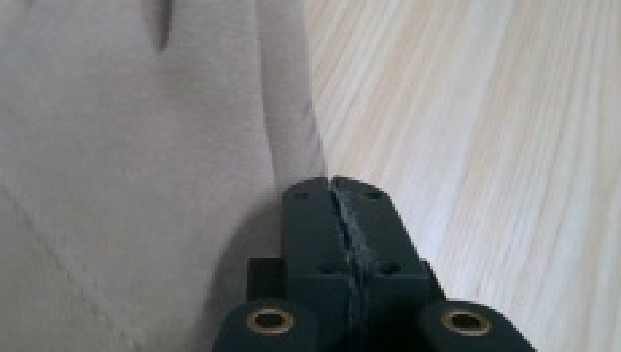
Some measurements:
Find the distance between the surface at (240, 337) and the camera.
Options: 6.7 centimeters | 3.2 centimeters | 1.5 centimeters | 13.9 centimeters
6.7 centimeters
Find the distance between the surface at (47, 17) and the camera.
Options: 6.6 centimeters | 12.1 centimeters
12.1 centimeters
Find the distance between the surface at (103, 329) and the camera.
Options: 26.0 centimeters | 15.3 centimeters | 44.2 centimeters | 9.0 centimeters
9.0 centimeters
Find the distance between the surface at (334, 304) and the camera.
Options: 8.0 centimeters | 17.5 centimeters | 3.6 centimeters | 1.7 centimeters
8.0 centimeters
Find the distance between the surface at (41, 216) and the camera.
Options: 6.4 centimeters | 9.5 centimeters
9.5 centimeters
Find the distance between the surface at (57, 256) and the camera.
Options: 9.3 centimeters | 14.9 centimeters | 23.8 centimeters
9.3 centimeters
